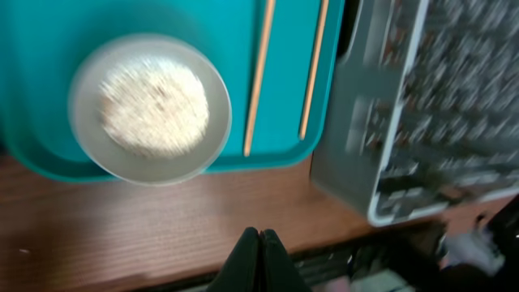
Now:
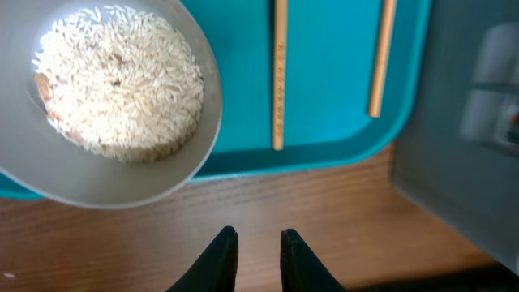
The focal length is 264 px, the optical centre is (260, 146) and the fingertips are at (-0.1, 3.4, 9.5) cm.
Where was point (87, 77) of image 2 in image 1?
[140, 102]
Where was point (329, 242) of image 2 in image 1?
[271, 220]
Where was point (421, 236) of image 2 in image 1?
[326, 216]
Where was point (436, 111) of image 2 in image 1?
[334, 138]
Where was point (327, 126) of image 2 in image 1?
[275, 143]
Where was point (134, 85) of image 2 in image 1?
[171, 110]
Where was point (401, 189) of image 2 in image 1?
[316, 183]
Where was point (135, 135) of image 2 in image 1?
[165, 141]
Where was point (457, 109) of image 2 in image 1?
[343, 137]
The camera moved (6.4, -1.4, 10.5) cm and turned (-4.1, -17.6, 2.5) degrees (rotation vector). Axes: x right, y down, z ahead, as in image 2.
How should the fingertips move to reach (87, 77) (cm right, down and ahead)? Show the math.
Match in image 1: (140, 102)
Lens distortion: small
With the camera's turn undone = (140, 102) rotated by (4.1, 17.6, -2.5) degrees = (225, 90)
Disparity in x = 225 - 87 = 138 px
Pixels from centre = 225 - 260 = -35 px
Depth = (focal length * move right - pixels from centre * move ahead) / disparity = (264 * 6.4 - (-35) * 10.5) / 138 = (1689.6 - (-367.5)) / 138 = 2057.1 / 138 = 14.9 cm
Right of the camera: about -9.9 cm
Down from the camera: about -4.0 cm
From the fingertips = (right, down, depth) - fingertips = (-9.9, -4.0, 14.9) - (-0.1, 3.4, 9.5) = (-9.8, -7.4, 5.4) cm
Is that point where the fingertips would close? no
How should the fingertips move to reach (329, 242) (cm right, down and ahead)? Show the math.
Match in image 1: (271, 220)
Lens distortion: small
With the camera's turn undone = (271, 220) rotated by (4.1, 17.6, -2.5) degrees = (358, 202)
Disparity in y = 202 - 242 = -40 px
Pixels from centre = 202 - 146 = 56 px
Depth = (focal length * move down - pixels from centre * move ahead) / disparity = (264 * (-1.4) - 56 * 10.5) / (-40) = (-369.6 - 588) / (-40) = -957.6 / (-40) = 23.9 cm
Right of the camera = (x - centre x) * depth / focal length = (329 - 260) * 23.9 / 264 = 6.2 cm
Down from the camera = (y - centre y) * depth / focal length = (242 - 146) * 23.9 / 264 = 8.7 cm
From the fingertips = (right, down, depth) - fingertips = (6.2, 8.7, 23.9) - (-0.1, 3.4, 9.5) = (6.3, 5.3, 14.4) cm
Is that point where the fingertips would close? no
